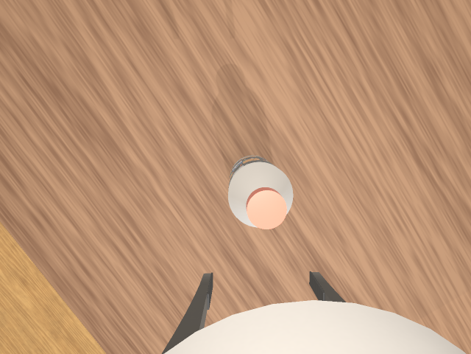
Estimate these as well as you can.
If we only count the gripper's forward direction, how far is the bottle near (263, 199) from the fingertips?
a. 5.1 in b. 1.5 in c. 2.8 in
c
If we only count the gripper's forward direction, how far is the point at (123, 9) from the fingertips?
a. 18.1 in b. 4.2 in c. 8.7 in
c
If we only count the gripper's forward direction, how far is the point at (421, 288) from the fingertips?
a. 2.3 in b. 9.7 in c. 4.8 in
b
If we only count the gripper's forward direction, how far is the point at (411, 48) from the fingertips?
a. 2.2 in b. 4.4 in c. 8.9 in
c
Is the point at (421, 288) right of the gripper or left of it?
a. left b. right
b
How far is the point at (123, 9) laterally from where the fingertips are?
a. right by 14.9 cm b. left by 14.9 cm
b
